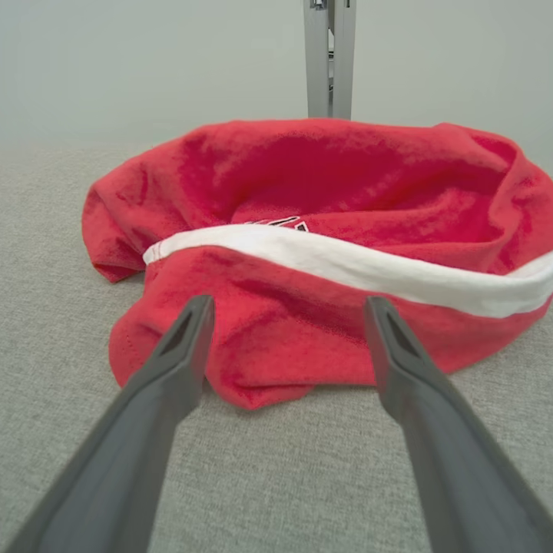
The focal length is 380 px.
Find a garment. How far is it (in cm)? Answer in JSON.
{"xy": [396, 185], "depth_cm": 15.8}
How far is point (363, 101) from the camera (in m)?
0.633
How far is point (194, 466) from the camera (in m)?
0.155
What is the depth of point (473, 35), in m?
0.534
